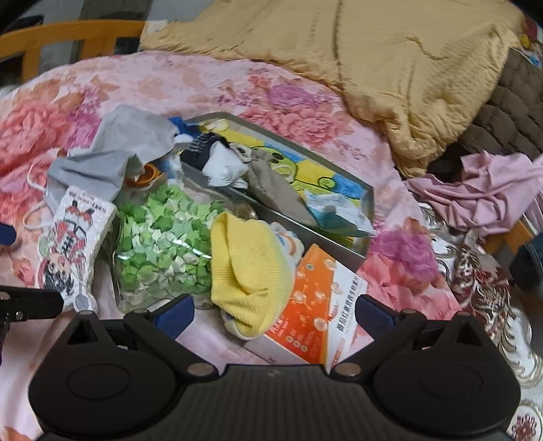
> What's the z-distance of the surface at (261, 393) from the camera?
4.8 centimeters.
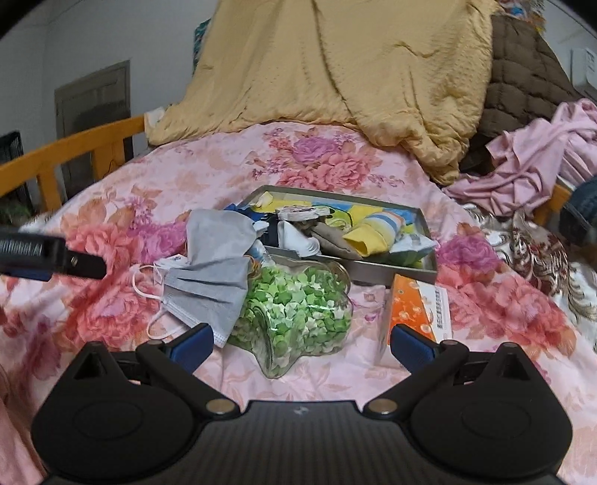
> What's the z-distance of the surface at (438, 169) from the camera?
72.7 centimeters.
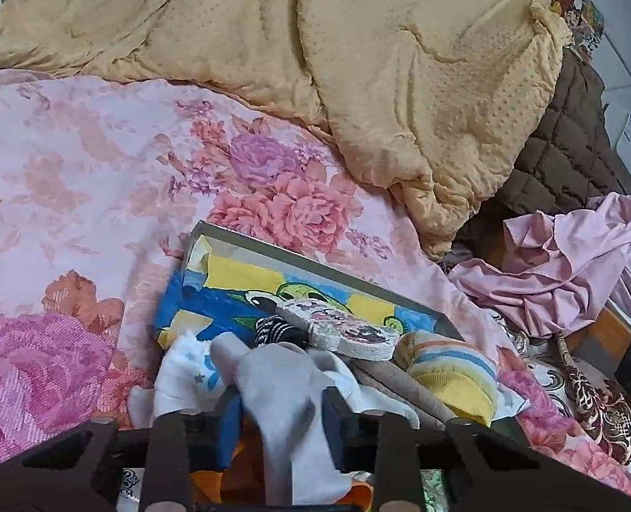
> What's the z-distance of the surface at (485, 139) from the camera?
78.8 centimeters.
